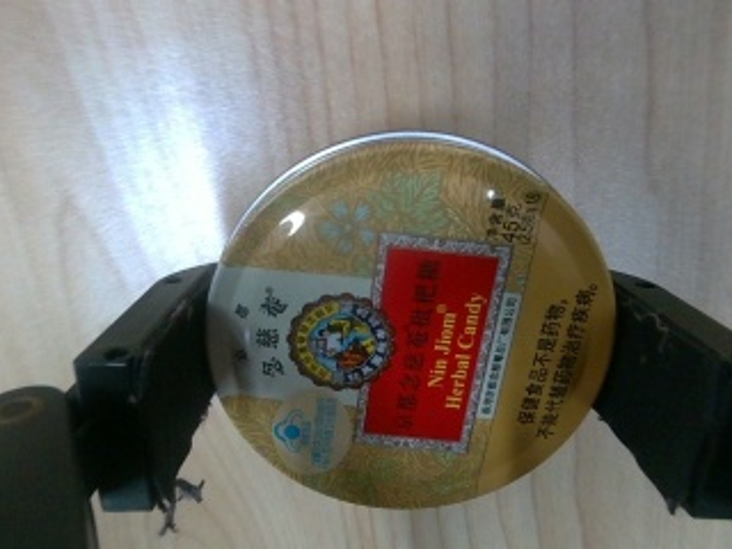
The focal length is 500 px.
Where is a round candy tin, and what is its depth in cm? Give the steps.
Position in the image: (412, 307)
Edge pixels: (271, 460), (546, 185)
Size in pixels = √((546 − 271)² + (460 − 185)²) = 389 px
Real size ≈ 6.5 cm
Depth = focal length × real size / size in pixels = 500 × 6.5 / 389 = 8.4 cm
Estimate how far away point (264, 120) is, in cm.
10.3
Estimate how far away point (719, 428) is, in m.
0.064
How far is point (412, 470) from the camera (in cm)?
8.7
